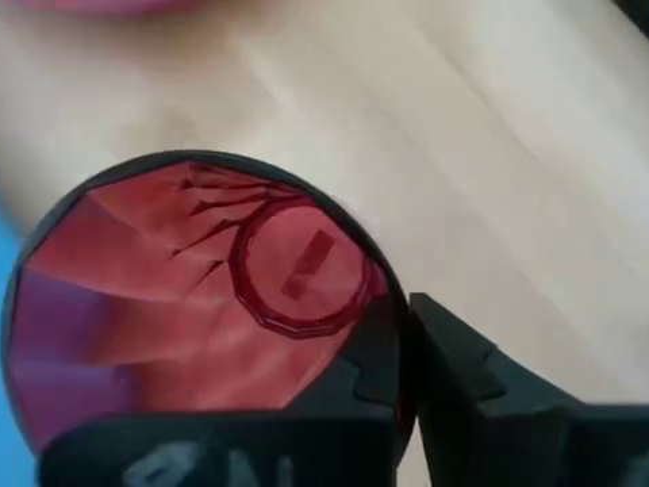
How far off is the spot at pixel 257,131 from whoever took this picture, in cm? Depth: 26.3 centimetres.
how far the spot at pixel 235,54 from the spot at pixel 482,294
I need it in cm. My estimate is 20.3 centimetres.
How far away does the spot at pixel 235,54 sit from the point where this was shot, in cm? Somewhere near 26.7 centimetres.
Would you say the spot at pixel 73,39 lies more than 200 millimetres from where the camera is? yes
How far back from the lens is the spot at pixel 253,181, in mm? Roughly 119 millimetres from the viewpoint.
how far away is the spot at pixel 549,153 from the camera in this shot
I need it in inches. Depth: 9.8 inches.
